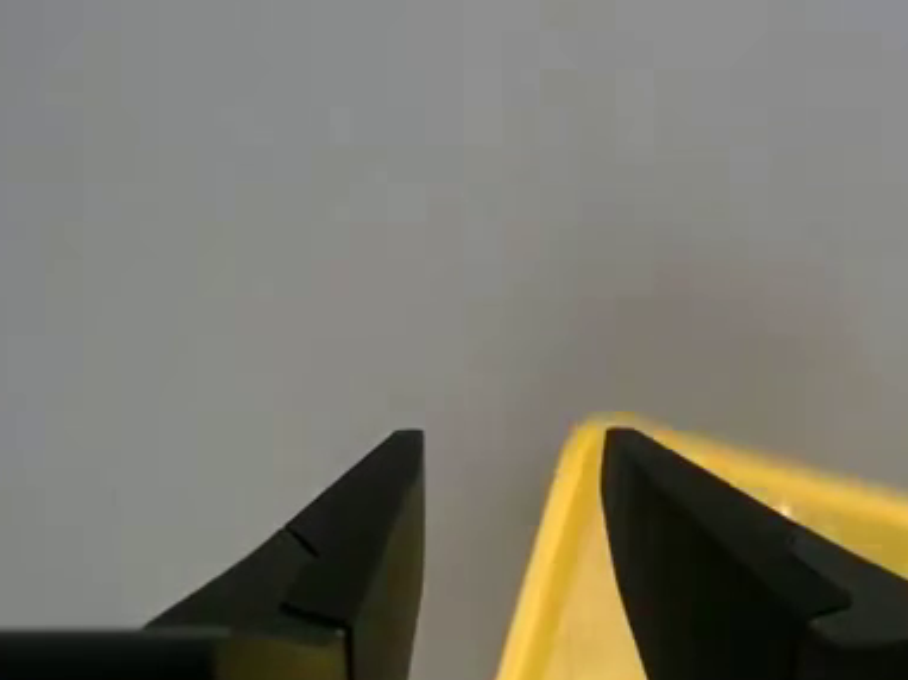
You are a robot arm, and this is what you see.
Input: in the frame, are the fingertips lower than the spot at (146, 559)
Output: no
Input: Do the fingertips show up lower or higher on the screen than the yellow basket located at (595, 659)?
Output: higher
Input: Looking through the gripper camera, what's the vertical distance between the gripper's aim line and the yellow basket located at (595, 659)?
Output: 4.2 inches down
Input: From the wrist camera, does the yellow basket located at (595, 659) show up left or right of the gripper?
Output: right
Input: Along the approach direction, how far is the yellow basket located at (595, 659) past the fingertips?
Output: 3.1 inches
